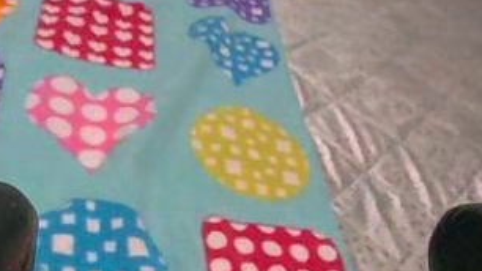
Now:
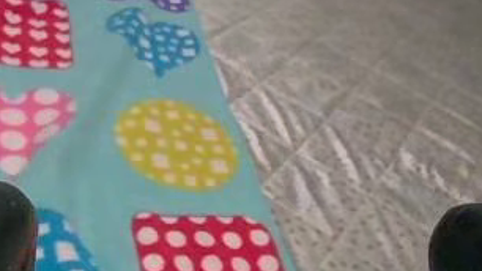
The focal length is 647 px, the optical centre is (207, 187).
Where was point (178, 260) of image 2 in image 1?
[245, 267]
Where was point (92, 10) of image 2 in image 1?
[176, 15]
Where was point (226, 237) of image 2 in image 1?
[293, 248]
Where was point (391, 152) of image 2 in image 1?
[465, 179]
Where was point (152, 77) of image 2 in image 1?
[229, 85]
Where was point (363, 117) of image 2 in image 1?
[438, 142]
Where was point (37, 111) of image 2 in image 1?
[117, 108]
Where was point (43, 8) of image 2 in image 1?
[129, 11]
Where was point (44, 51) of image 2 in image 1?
[128, 51]
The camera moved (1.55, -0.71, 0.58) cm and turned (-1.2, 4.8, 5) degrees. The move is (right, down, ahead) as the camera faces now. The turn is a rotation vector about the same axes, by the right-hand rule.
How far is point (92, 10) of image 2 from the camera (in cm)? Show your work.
In image 1: (176, 15)
Lens distortion: small
With the camera's turn undone = (176, 15) rotated by (1.2, -4.8, -5) degrees = (105, 5)
Disparity in x = 105 - 92 = 13 px
Pixels from centre = 105 - 207 = -102 px
Depth = (focal length * move right - pixels from centre * move ahead) / disparity = (647 * 1.55 - (-102) * 0.58) / 13 = (1002.85 - (-59.16)) / 13 = 1062.01 / 13 = 81.7 cm
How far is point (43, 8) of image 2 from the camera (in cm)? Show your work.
In image 1: (129, 11)
Lens distortion: small
With the camera's turn undone = (129, 11) rotated by (1.2, -4.8, -5) degrees = (57, 4)
Disparity in x = 57 - 43 = 14 px
Pixels from centre = 57 - 207 = -150 px
Depth = (focal length * move right - pixels from centre * move ahead) / disparity = (647 * 1.55 - (-150) * 0.58) / 14 = (1002.85 - (-87)) / 14 = 1089.85 / 14 = 77.8 cm
